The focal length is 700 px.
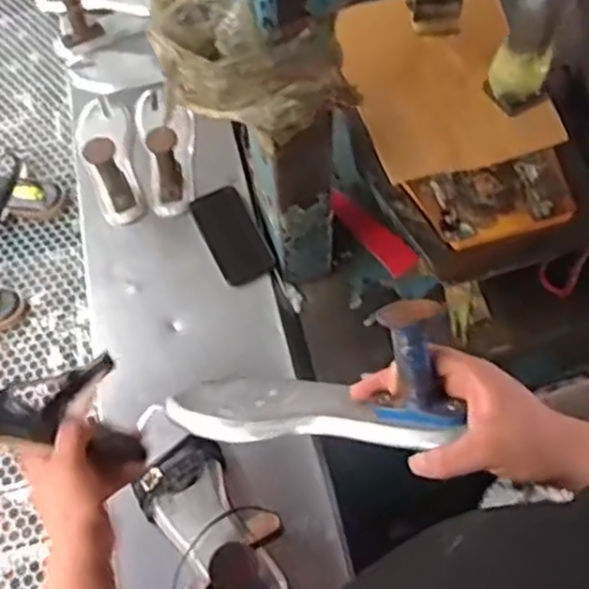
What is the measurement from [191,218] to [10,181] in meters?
0.298

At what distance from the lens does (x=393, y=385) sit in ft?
1.747

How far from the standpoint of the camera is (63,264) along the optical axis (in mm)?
998

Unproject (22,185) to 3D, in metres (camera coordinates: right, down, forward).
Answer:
(-0.408, -0.164, 1.051)

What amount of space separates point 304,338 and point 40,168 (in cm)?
49.0

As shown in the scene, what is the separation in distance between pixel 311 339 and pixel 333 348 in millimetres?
31

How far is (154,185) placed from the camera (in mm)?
1013

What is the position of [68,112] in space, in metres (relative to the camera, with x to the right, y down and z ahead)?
(-0.363, -0.293, 1.121)

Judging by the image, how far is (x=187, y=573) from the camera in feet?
2.404

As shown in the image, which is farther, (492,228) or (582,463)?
(492,228)

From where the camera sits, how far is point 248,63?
602 mm

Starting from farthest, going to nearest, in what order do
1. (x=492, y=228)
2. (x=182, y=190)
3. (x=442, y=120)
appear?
1. (x=182, y=190)
2. (x=442, y=120)
3. (x=492, y=228)

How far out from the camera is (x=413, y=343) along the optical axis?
50.0 centimetres

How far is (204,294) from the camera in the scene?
93.1 centimetres

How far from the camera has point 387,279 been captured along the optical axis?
0.965 meters

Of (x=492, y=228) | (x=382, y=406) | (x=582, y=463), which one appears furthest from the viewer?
(x=492, y=228)

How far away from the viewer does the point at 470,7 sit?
90.3 centimetres

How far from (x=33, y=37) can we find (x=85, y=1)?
0.132 meters

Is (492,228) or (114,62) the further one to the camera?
(114,62)

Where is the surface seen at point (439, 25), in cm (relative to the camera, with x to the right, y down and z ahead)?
(17.7, -32.9, 85.0)

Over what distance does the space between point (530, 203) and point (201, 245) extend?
0.425 meters

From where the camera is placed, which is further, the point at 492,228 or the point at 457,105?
the point at 457,105

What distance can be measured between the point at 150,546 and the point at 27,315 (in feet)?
1.277
